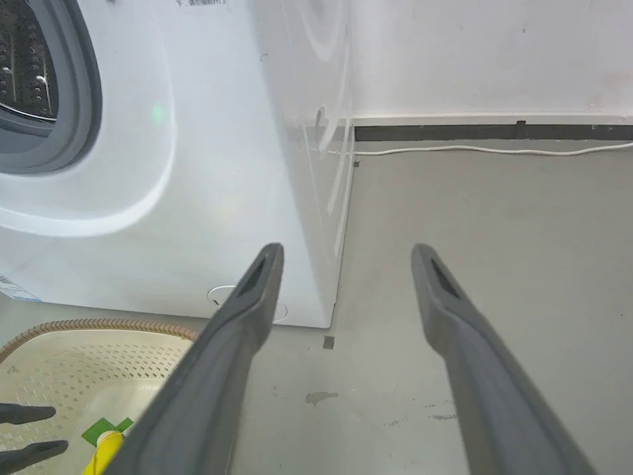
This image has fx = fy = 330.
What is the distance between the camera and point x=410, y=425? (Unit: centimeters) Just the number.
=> 42.3
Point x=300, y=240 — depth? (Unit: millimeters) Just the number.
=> 333
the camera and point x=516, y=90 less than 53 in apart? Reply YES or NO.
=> YES.
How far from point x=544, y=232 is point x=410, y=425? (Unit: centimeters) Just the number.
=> 43.7
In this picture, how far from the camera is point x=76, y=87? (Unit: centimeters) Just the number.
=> 26.0
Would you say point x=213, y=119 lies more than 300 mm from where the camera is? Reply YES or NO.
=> NO.
